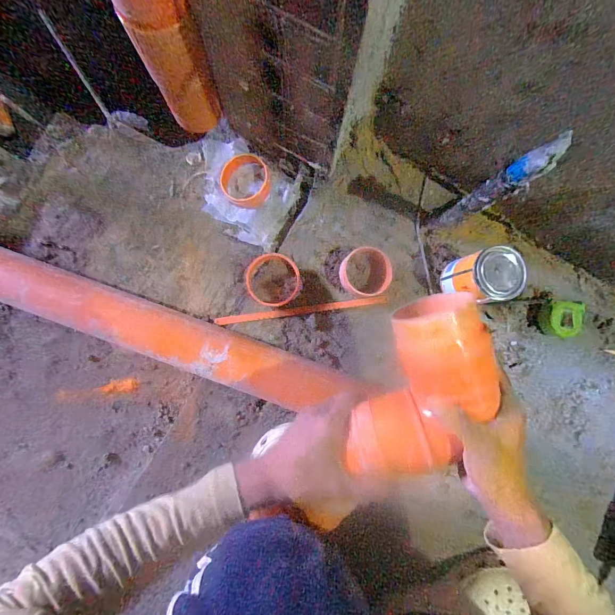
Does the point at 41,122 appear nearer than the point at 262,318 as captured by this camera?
No

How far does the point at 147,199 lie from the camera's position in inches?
22.62

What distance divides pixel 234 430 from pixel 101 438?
0.786 ft

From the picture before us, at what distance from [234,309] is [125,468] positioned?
333 millimetres

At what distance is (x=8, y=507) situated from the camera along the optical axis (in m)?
0.551

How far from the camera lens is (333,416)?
33.2cm

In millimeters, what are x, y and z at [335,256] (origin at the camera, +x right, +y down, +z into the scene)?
(50, -90, 562)

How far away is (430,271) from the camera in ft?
1.849

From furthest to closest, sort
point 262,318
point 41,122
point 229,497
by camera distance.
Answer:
1. point 41,122
2. point 262,318
3. point 229,497

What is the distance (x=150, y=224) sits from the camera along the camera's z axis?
57.3 centimetres

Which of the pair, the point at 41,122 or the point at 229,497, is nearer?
the point at 229,497

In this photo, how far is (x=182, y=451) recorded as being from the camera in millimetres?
533

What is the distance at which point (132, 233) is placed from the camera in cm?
56.8

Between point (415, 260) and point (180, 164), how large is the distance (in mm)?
470

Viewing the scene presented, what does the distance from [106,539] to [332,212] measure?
525 millimetres

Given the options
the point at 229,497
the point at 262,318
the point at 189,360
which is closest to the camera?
the point at 229,497

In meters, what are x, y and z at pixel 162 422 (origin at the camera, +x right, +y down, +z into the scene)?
(-0.253, 0.200, 0.552)

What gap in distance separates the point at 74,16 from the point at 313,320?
717mm

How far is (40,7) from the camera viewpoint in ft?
1.793

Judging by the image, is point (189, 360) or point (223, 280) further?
point (223, 280)

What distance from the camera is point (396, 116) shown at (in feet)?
1.750

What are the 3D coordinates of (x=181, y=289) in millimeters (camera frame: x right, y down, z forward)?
(-229, -32, 573)

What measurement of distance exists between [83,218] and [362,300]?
0.523m
